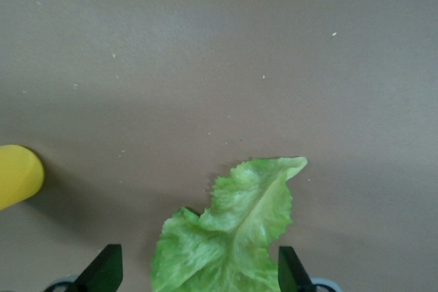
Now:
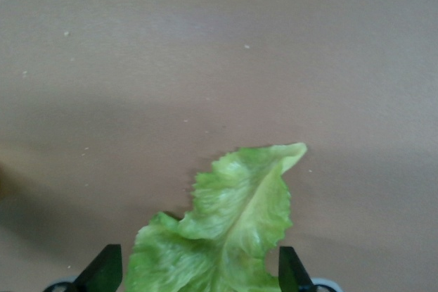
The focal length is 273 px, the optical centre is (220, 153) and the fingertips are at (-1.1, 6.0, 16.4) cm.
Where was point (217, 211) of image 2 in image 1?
[231, 209]
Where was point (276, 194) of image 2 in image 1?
[281, 197]
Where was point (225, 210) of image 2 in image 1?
[237, 208]
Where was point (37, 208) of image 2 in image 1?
[75, 199]
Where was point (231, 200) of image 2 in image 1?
[243, 201]
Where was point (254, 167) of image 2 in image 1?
[263, 174]
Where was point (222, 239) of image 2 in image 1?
[234, 232]
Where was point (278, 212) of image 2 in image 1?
[281, 212]
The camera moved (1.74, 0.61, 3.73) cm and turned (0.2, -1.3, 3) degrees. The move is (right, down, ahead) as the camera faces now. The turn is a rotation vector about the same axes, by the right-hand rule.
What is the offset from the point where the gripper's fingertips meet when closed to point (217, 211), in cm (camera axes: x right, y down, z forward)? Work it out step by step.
Match in image 1: (231, 209)
Lens distortion: small
Corrected for the turn = (231, 209) rotated by (-0.2, 1.3, -3) degrees = (240, 209)
Parallax in x = 240 - 217 = 23 px
Pixels from centre = 240 - 220 = 20 px
Depth = (focal length * move right - pixels from centre * move ahead) / parallax = (273 * 1.74 - 20 * 3.73) / 23 = (475.02 - 74.6) / 23 = 400.42 / 23 = 17.4 cm
Right of the camera = (x - centre x) * depth / focal length = (217 - 220) * 17.4 / 273 = -0.2 cm
Down from the camera = (y - centre y) * depth / focal length = (211 - 153) * 17.4 / 273 = 3.7 cm
From the fingertips = (right, down, depth) - fingertips = (-0.2, 3.7, 17.4) - (-1.1, 6.0, 16.4) = (0.9, -2.3, 1.0) cm
Between the fingers? no
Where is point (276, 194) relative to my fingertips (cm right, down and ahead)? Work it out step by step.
Match in image 1: (281, 197)
Lens distortion: small
Corrected for the turn = (281, 197) rotated by (-0.2, 1.3, -3) degrees = (290, 195)
Parallax in x = 290 - 276 = 14 px
Pixels from centre = 290 - 220 = 70 px
Depth = (focal length * move right - pixels from centre * move ahead) / parallax = (273 * 1.74 - 70 * 3.73) / 14 = (475.02 - 261.1) / 14 = 213.92 / 14 = 15.3 cm
Right of the camera = (x - centre x) * depth / focal length = (276 - 220) * 15.3 / 273 = 3.1 cm
Down from the camera = (y - centre y) * depth / focal length = (194 - 153) * 15.3 / 273 = 2.3 cm
From the fingertips = (right, down, depth) - fingertips = (3.1, 2.3, 15.3) - (-1.1, 6.0, 16.4) = (4.2, -3.7, -1.1) cm
Between the fingers? no
